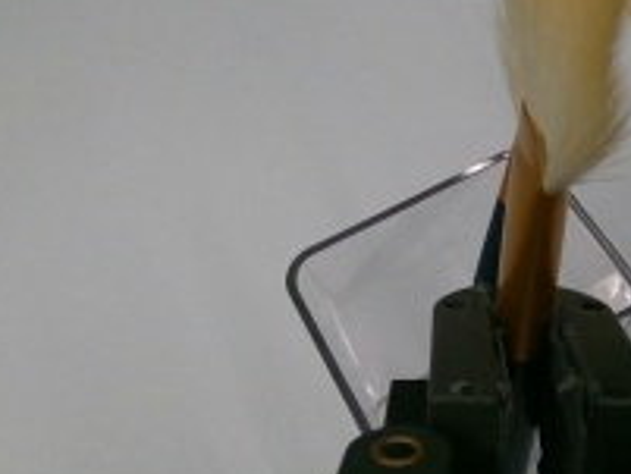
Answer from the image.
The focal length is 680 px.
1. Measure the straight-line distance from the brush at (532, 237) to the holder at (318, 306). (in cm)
Around 6.4 centimeters.
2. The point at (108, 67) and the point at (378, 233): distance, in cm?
About 23.3 centimeters apart.
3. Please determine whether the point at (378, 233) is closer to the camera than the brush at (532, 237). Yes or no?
no
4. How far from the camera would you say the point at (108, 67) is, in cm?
34.3 centimeters, roughly.
